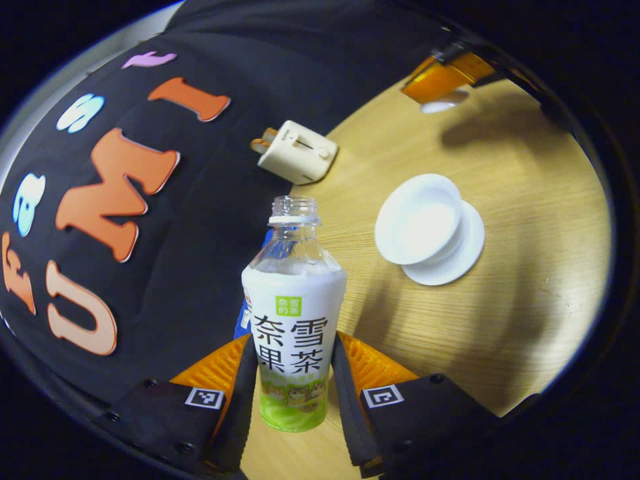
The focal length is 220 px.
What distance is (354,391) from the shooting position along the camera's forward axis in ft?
0.241

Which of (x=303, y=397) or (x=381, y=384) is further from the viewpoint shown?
(x=303, y=397)

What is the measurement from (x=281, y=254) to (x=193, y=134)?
0.758 meters

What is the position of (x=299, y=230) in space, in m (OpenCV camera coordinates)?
(-0.012, -0.006, 0.120)

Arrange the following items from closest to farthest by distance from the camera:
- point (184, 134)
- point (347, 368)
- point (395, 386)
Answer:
1. point (395, 386)
2. point (347, 368)
3. point (184, 134)

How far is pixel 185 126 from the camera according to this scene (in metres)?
0.551

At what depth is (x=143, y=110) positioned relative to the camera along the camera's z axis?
44.7 centimetres

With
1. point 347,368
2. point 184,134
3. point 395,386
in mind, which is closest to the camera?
point 395,386

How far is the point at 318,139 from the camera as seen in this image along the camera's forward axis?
0.539m

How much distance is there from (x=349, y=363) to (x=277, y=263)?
0.075m

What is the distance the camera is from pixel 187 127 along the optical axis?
55.6 centimetres

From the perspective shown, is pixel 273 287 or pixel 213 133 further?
pixel 213 133

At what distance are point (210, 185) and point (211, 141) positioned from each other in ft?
0.649

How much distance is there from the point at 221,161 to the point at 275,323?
709 millimetres

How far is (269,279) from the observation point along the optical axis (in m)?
0.100

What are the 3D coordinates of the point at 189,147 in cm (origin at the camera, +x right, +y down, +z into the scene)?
(-43.4, -36.7, 56.3)

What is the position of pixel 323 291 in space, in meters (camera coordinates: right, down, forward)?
(0.002, 0.029, 0.103)

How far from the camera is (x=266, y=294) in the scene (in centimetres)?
10.0

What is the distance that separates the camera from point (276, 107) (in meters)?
0.739

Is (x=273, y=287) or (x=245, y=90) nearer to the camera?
(x=273, y=287)

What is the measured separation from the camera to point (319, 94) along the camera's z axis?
773 millimetres

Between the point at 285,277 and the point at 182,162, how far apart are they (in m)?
0.702
